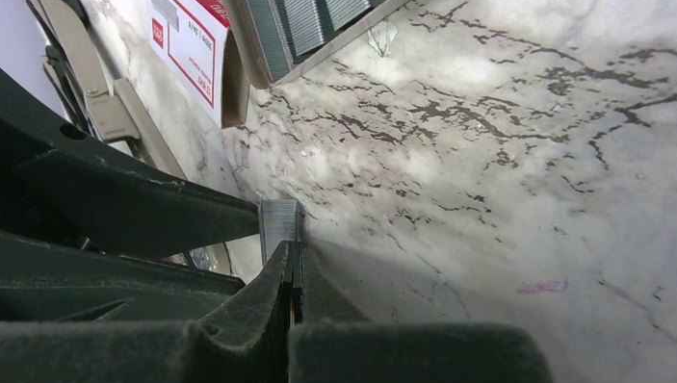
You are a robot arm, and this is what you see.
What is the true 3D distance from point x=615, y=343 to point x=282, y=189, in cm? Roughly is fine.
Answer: 11 cm
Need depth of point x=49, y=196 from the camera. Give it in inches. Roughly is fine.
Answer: 6 in
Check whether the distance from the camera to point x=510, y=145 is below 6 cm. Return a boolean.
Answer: false
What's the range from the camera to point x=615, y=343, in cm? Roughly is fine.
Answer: 8 cm
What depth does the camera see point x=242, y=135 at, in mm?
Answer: 165 mm
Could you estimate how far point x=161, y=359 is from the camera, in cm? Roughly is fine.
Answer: 3 cm
